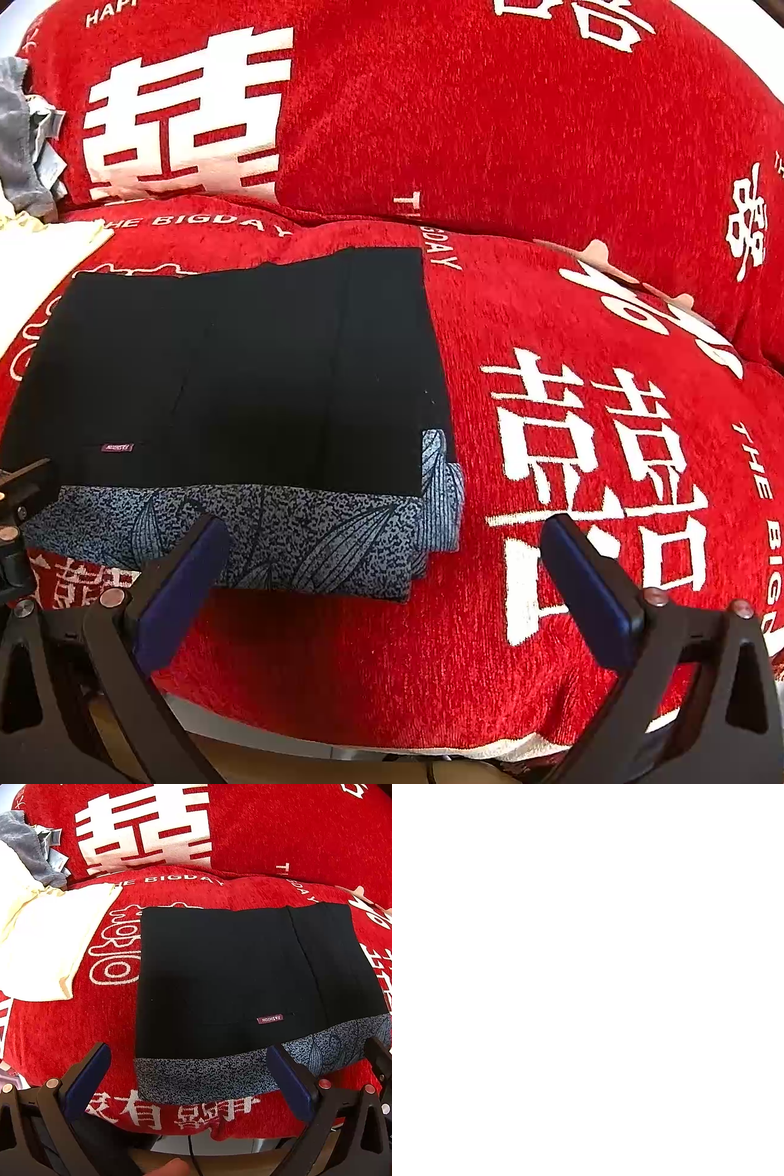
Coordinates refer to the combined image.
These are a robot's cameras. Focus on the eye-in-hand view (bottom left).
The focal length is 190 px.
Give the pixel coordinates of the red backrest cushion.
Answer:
(276,829)

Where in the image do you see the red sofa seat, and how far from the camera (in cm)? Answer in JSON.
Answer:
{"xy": [65, 1025], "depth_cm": 18.7}

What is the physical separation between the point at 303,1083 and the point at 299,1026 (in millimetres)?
75

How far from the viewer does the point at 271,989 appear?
0.152m

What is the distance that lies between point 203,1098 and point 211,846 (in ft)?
1.572

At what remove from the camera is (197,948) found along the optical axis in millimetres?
175

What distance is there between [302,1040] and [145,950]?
16.2 cm

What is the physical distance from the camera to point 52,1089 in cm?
5.3

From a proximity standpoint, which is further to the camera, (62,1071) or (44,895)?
(44,895)

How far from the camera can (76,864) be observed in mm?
373

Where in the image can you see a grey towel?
(20, 840)

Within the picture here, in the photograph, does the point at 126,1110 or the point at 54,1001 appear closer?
the point at 126,1110

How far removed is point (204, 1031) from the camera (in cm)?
13.8

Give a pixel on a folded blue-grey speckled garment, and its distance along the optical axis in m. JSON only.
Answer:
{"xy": [216, 1074], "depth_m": 0.120}

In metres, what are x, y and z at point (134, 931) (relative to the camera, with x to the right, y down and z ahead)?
(-0.090, -0.073, 0.260)

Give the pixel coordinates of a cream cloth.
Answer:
(13, 935)

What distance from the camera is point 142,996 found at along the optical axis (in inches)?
6.11

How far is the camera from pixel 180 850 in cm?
37.5

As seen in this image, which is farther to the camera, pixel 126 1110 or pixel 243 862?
pixel 243 862

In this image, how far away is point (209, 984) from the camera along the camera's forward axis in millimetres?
157

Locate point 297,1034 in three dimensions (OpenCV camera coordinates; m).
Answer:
(0.081, 0.042, 0.128)

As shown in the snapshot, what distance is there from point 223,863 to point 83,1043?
47.1 cm
